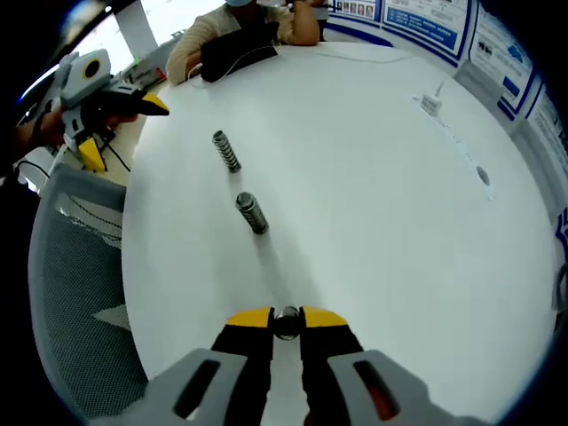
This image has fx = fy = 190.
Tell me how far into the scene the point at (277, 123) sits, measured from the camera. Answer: 0.243 metres or so.
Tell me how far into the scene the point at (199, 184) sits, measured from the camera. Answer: 0.212 metres or so.
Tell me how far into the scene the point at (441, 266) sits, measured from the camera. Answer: 0.147 metres or so.
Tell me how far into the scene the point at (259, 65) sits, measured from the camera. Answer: 0.363 metres or so.
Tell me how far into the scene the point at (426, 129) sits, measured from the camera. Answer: 0.229 metres or so.
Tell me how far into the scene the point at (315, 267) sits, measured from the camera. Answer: 0.163 metres or so.
